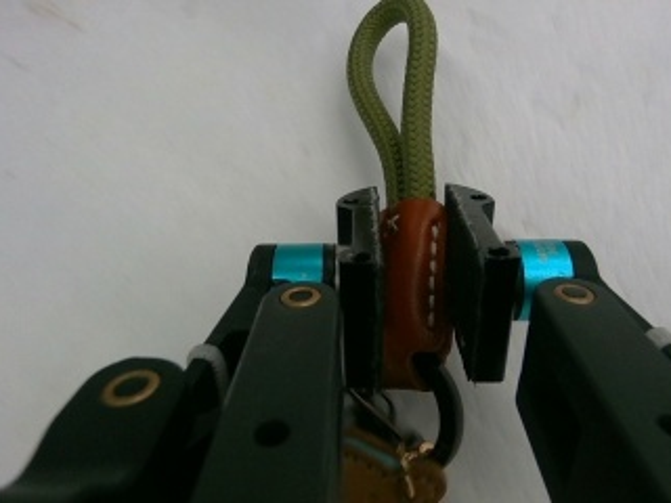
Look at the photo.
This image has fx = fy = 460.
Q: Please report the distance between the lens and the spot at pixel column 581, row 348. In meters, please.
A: 0.060 m or so.
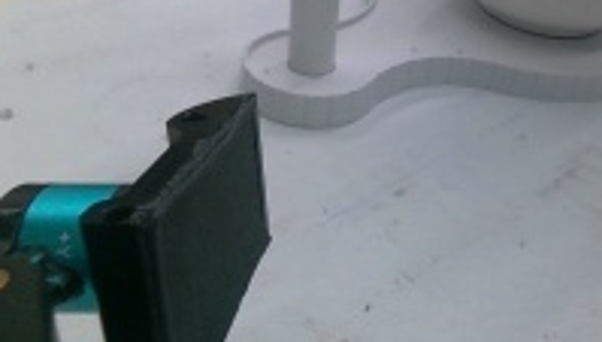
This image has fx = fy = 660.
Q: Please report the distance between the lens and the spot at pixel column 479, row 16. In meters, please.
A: 0.338 m or so.
